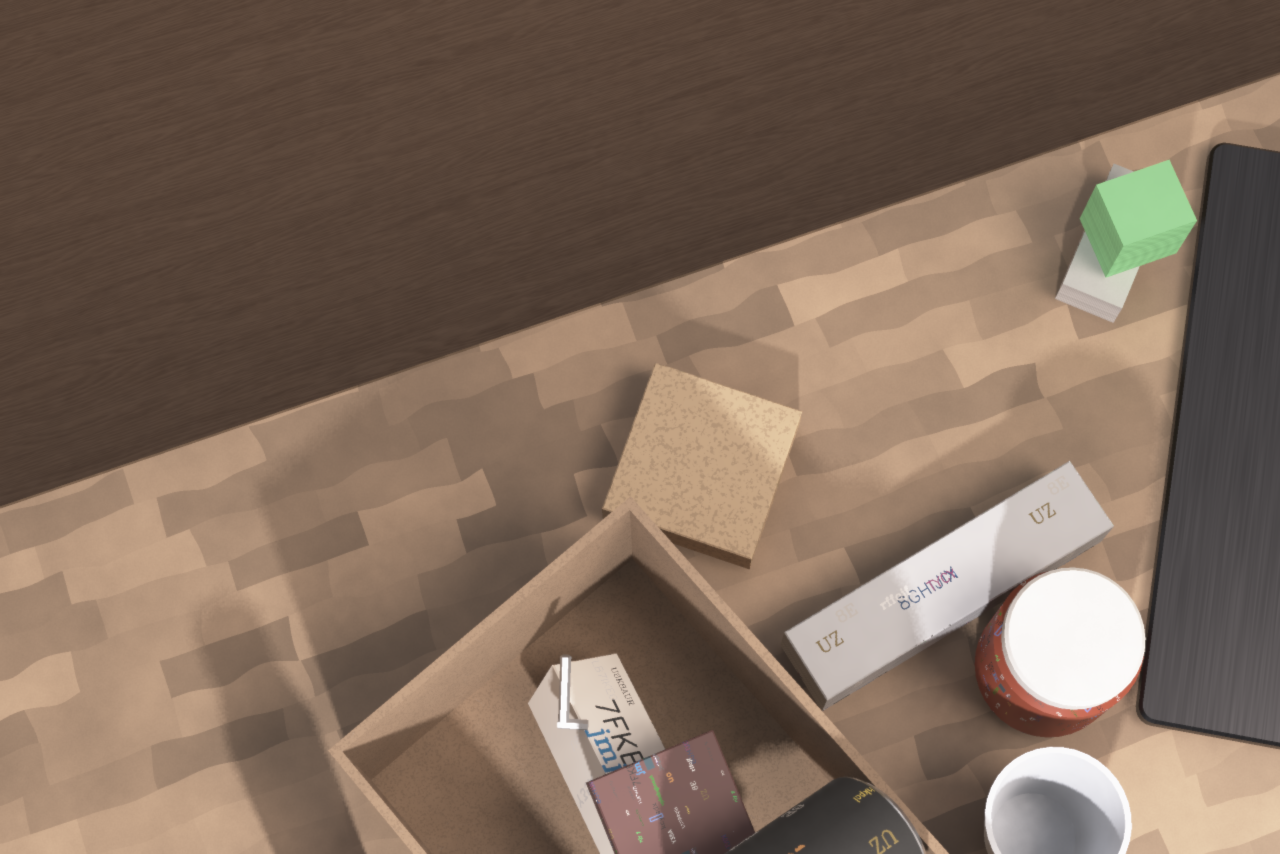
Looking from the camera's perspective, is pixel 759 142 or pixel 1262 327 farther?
pixel 759 142

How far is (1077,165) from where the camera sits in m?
1.346

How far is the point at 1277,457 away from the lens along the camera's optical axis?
1.284m

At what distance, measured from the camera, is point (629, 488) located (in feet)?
4.154

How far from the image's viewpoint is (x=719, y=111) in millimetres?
2358

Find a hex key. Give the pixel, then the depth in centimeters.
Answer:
[565,698], 118.6 centimeters

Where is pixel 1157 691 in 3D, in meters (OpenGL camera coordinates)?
(0.285, -0.146, -1.249)

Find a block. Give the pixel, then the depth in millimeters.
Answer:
(1137, 218), 1253 millimeters

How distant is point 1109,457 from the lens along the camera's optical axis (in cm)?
129.7

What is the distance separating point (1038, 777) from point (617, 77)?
4.281 ft

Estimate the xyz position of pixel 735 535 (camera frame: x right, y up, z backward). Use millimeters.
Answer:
(53, -60, -1258)

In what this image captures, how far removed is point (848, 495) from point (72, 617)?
44.4cm

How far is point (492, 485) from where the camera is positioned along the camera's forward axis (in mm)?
1296

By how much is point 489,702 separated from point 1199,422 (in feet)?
1.416

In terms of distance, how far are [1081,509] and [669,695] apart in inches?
9.81

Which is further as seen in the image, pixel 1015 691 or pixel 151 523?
pixel 151 523

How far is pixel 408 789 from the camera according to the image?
1247 mm

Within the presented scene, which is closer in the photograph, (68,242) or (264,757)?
(264,757)

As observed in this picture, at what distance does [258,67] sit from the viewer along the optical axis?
2.377 m
